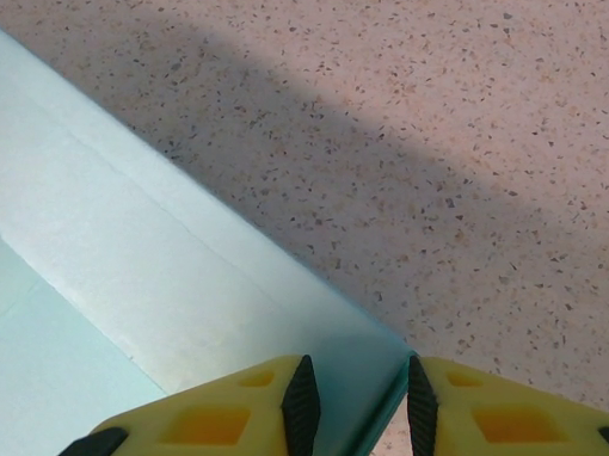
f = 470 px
[request] Based on this wrist cam shot, is the paper box at column 147, row 260 left of where the TCP is now?
[reply] Yes
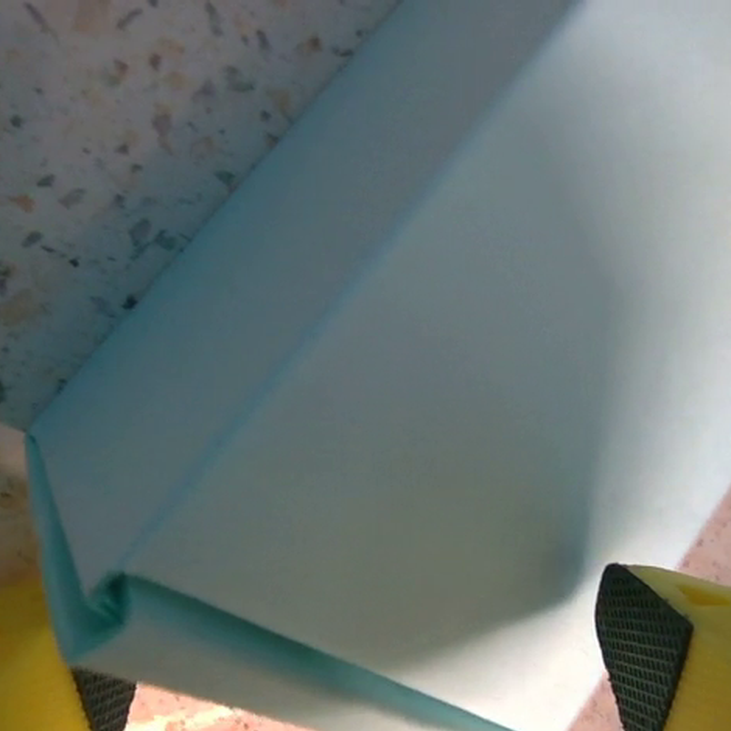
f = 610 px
[request] Based on this wrist cam shot, is the paper box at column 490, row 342 left of where the TCP is now?
[reply] No
